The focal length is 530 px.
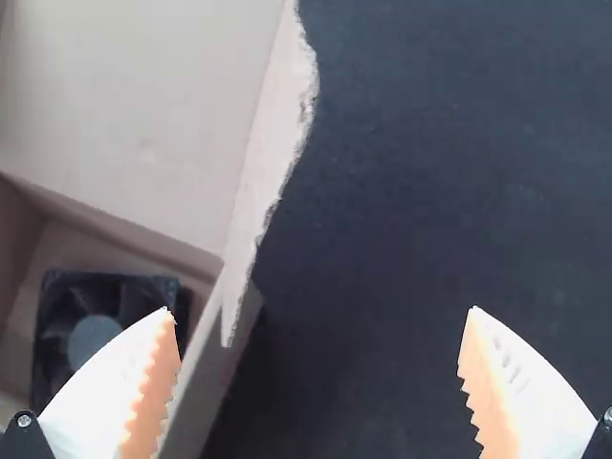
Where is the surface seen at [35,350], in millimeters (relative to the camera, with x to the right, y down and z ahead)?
(-167, 66, 269)

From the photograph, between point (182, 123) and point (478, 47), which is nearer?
point (182, 123)

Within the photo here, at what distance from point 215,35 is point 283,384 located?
19.1 centimetres

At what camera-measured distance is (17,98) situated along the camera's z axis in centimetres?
22.7

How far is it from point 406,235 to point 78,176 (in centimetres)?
19.2

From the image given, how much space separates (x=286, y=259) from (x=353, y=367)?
0.075 meters

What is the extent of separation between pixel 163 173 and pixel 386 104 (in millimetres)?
182

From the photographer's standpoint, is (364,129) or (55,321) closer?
(55,321)

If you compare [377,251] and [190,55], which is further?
[377,251]

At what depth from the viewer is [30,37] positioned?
0.215 metres

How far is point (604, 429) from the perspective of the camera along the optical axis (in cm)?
8.6

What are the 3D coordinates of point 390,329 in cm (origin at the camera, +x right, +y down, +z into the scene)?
(4.4, 5.1, 29.8)

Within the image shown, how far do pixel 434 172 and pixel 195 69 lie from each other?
18.0 cm

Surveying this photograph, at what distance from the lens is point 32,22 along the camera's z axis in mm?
213

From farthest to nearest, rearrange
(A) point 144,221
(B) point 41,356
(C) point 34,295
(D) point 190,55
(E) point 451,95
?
1. (E) point 451,95
2. (C) point 34,295
3. (B) point 41,356
4. (A) point 144,221
5. (D) point 190,55

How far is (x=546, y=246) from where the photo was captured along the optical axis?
309mm

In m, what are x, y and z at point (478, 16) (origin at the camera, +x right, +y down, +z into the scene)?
(0.133, -0.181, 0.370)

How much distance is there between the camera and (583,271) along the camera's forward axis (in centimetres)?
30.2

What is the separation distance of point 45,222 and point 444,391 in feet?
0.933

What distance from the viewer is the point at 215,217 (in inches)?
8.59

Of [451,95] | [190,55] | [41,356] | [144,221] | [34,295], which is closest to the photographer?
[190,55]

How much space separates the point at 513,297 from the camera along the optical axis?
30.0 cm

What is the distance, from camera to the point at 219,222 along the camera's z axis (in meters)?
0.219
